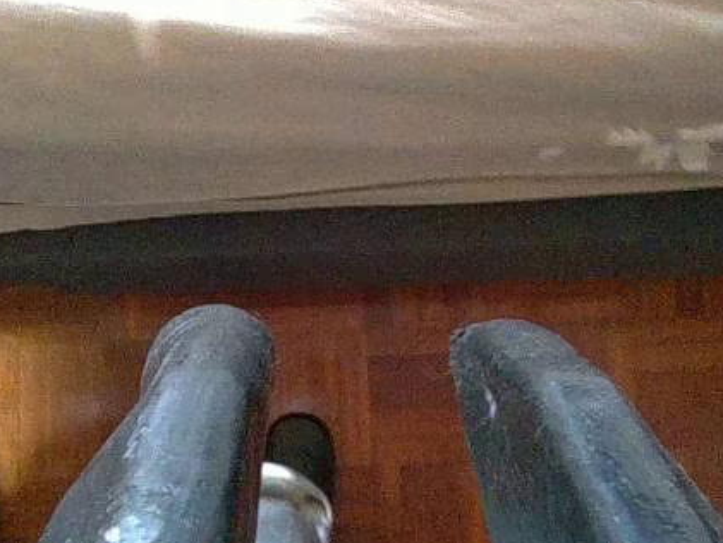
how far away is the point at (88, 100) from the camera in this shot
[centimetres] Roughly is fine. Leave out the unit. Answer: 28
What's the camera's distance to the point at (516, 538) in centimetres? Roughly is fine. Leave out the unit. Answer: 8
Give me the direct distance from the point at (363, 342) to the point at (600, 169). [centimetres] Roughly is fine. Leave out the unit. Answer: 35
